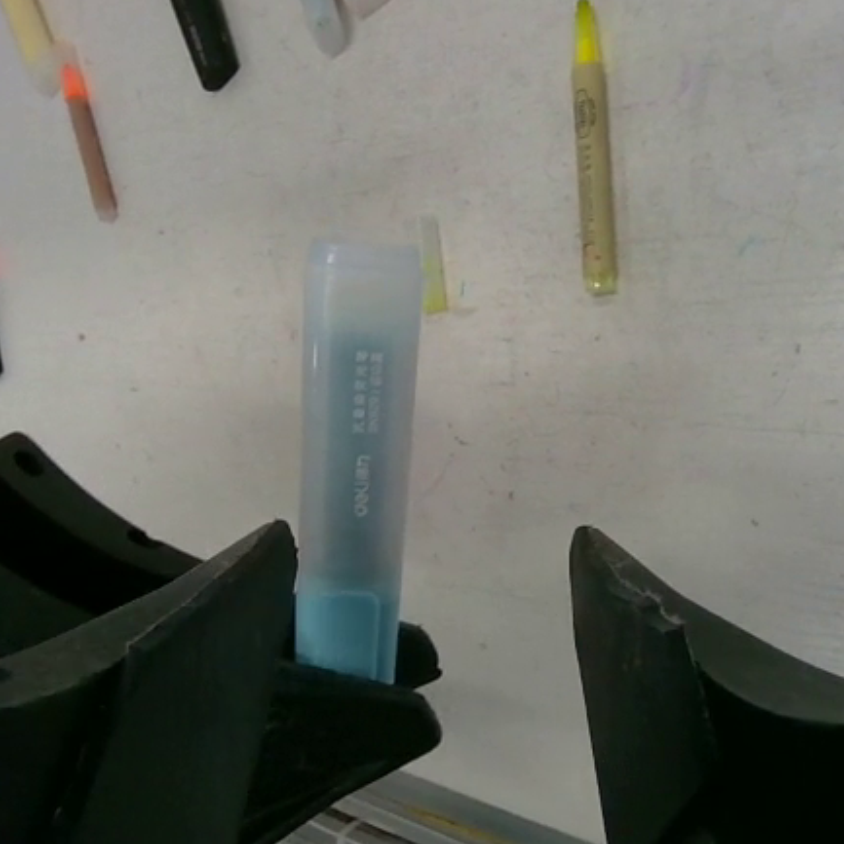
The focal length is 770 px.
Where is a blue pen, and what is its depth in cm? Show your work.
Pixel: (359, 431)
Edges: (352, 674), (364, 245)
Span in pixels = √((364 - 352)² + (674 - 245)²) = 429 px
Real span ≈ 9.4 cm
Distance = focal length · real span / span in pixels = 770 · 9.4 / 429 = 16.9 cm
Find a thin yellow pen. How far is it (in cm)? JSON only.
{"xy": [593, 147], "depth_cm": 27.0}
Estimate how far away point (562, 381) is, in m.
0.29
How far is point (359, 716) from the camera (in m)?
0.17
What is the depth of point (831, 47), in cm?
23.2
